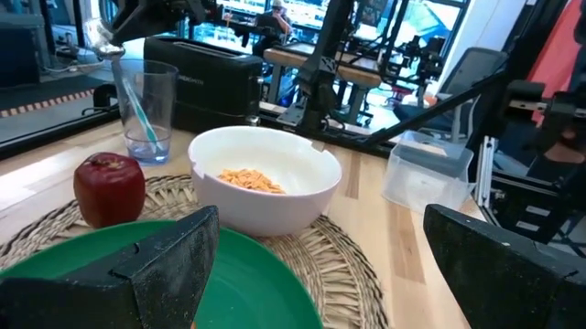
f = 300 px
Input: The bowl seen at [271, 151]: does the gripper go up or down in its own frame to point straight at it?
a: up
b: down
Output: b
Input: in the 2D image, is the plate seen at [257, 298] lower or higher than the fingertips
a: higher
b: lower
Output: b
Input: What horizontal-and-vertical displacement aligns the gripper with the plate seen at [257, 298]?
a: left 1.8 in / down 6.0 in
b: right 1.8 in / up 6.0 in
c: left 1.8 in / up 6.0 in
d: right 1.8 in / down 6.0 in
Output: a
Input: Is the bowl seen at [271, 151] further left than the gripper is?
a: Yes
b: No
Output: a
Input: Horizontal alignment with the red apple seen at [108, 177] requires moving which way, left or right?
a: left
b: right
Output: a
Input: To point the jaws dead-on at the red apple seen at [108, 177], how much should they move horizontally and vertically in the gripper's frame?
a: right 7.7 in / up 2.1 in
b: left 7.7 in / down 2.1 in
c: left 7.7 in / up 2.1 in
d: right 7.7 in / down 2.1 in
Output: b
